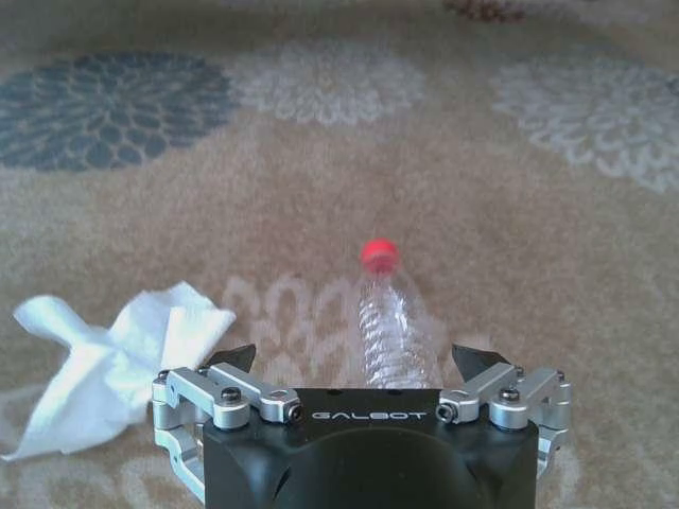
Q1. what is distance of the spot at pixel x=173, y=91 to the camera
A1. approximately 641 mm

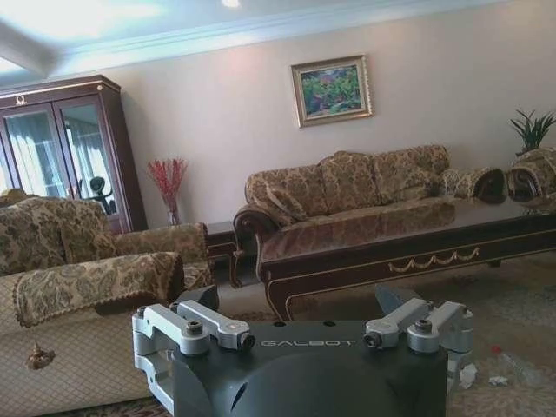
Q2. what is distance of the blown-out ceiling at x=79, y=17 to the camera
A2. approximately 2945 mm

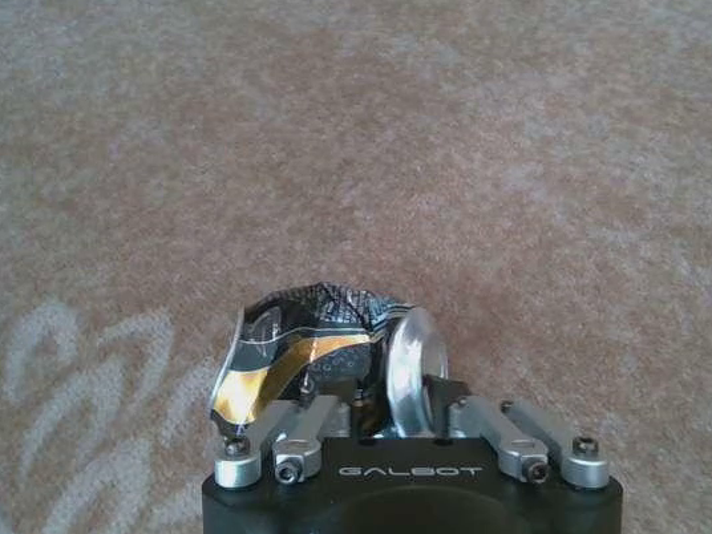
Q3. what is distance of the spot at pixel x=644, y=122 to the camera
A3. approximately 330 mm

